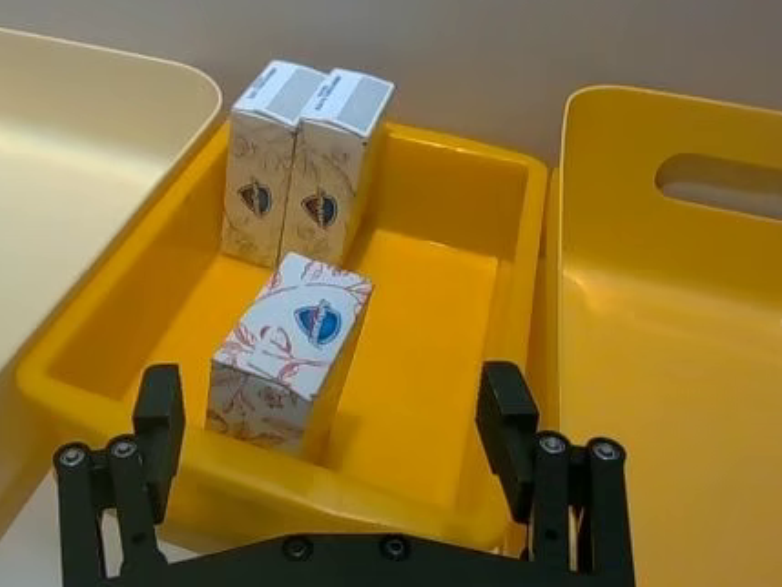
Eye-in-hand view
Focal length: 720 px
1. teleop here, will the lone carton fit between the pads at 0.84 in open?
no
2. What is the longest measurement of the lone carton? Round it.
3 in
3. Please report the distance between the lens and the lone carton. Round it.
9 in
